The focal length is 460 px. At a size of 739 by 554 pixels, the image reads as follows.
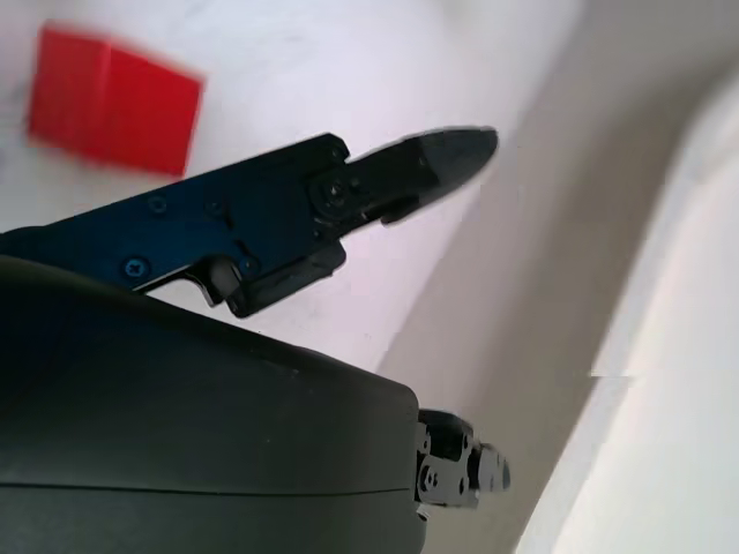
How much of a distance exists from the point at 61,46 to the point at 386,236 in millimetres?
382

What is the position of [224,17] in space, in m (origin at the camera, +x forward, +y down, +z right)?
(0.247, -0.143, -0.085)

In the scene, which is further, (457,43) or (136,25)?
(457,43)

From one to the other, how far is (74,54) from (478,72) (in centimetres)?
47.7

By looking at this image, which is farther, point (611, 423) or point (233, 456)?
point (611, 423)

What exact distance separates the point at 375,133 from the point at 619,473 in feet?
1.865

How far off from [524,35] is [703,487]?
66.6cm

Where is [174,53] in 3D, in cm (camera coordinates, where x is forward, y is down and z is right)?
(23.2, -11.6, -10.5)

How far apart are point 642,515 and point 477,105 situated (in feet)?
1.938

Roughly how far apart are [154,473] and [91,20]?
221 millimetres

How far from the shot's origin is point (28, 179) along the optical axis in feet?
0.654

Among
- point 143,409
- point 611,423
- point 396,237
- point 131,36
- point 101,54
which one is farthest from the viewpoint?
point 611,423

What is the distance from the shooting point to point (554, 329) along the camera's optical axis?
2.284 ft

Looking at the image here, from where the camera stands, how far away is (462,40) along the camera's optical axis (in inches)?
19.24

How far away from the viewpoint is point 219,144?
277 millimetres

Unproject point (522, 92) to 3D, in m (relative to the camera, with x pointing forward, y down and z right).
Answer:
(0.719, -0.295, 0.228)

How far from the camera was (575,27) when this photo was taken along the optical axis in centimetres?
77.7

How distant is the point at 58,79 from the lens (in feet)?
0.590

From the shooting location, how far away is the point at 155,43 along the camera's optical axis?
0.729 ft

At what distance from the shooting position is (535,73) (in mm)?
727

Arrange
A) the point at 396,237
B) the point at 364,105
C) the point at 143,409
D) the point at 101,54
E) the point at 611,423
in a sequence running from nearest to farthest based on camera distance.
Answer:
the point at 143,409 < the point at 101,54 < the point at 364,105 < the point at 396,237 < the point at 611,423

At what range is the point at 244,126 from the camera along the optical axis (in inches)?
11.33

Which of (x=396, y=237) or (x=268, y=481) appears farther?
(x=396, y=237)
